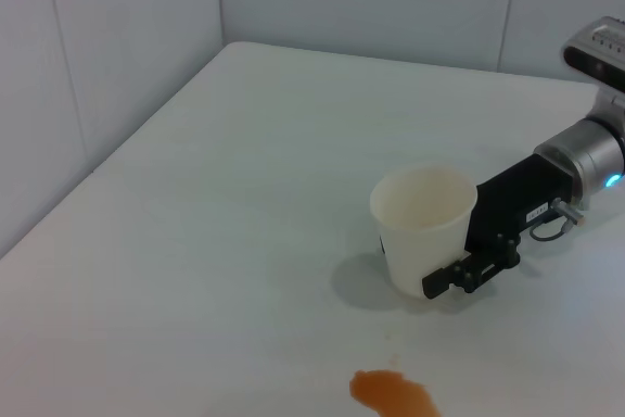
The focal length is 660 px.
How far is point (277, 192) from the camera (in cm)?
64.2
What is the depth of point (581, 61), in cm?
53.2
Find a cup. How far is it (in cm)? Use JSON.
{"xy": [423, 230], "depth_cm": 46.4}
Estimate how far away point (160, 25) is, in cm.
75.8
